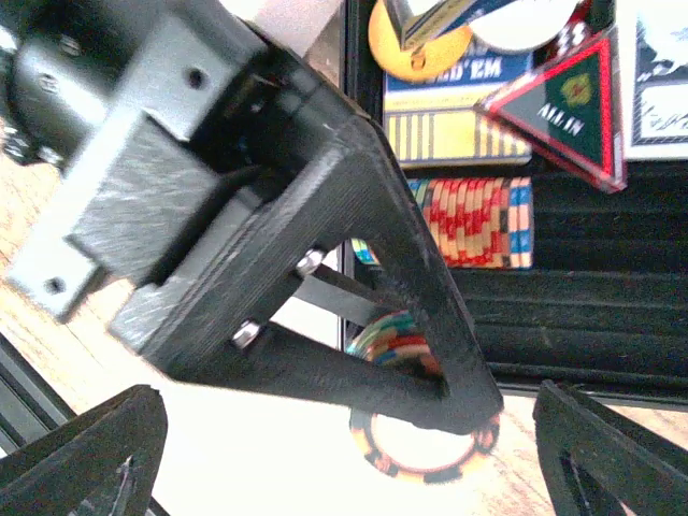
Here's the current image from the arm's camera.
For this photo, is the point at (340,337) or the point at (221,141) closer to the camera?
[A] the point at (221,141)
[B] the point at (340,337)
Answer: A
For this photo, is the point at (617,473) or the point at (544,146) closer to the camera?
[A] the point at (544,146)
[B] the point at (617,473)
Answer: B
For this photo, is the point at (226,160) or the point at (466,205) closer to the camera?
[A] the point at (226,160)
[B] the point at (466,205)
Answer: A
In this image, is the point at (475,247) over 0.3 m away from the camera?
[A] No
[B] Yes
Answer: A
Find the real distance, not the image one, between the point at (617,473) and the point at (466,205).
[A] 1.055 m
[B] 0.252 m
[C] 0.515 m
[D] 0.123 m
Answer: D
